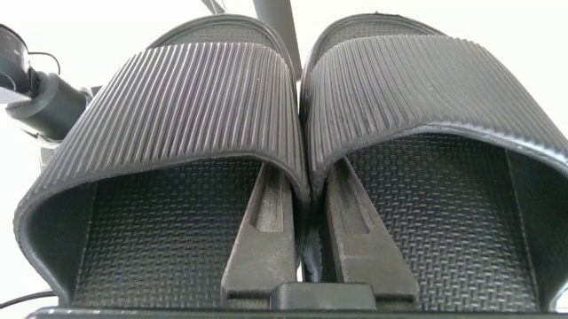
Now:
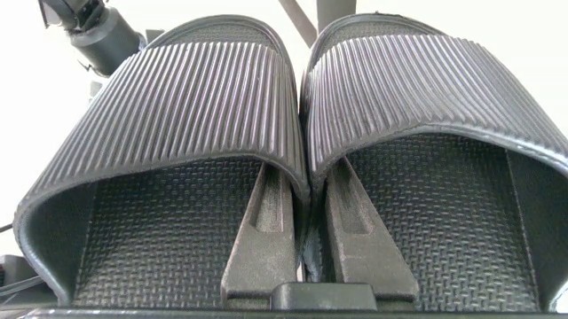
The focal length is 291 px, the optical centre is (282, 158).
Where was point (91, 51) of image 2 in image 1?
[36, 120]
